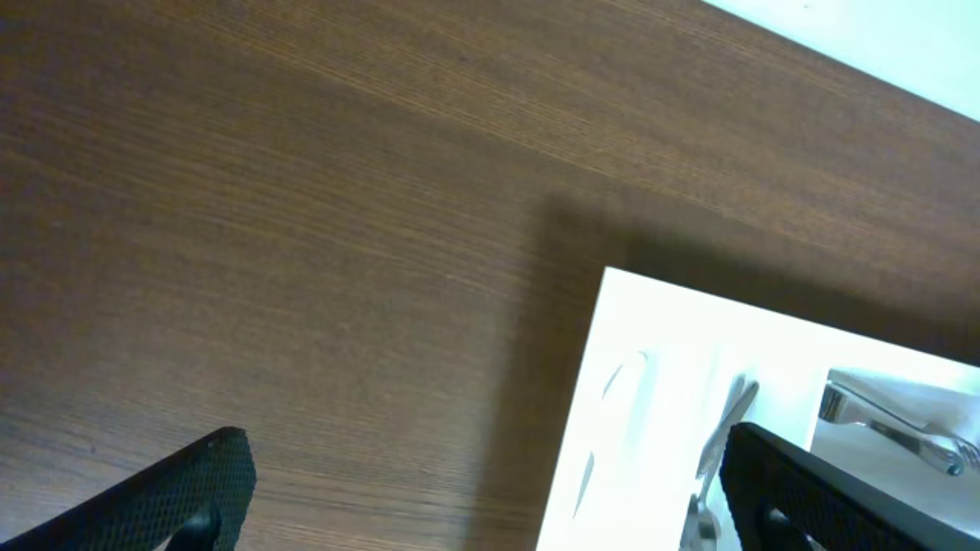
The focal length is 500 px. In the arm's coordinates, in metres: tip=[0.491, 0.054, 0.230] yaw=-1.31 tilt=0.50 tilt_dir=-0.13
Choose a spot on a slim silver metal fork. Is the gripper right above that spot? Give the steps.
Slim silver metal fork: pixel (849, 407)
Spot straight below the gripper: (417, 326)
Gap right in the image ≈ 0.343 m
Gap up in the image ≈ -0.068 m
Image right, in the arm's axes = (cos(yaw), sin(yaw)) = (cos(-1.31), sin(-1.31)) = (0.258, -0.966)
Image up, in the arm's axes = (-sin(yaw), cos(yaw)) = (0.966, 0.258)
Move = gap right × image right + gap up × image up = 0.343 × (0.258, -0.966) + (-0.068) × (0.966, 0.258) = (0.023, -0.349) m
New position = tip + move = (0.491, 0.054) + (0.023, -0.349) = (0.514, -0.295) m
Distance to move = √(0.023² + (-0.349)²) = 0.350 m
Lined up (within 0.02 m)? 0.350 ≥ 0.02, so no
